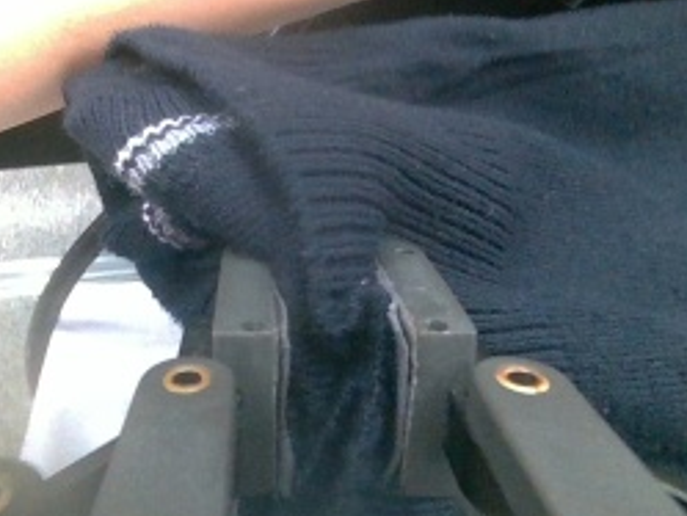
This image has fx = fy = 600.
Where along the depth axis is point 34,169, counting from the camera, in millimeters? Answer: approx. 1378 millimeters
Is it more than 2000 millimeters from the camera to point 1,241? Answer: no
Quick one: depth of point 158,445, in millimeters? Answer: approx. 60 millimeters
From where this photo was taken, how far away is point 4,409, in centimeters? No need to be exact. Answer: approx. 95 centimeters
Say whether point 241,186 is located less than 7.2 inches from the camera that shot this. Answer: yes
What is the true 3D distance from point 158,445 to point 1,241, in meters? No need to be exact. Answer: approx. 1.36 meters
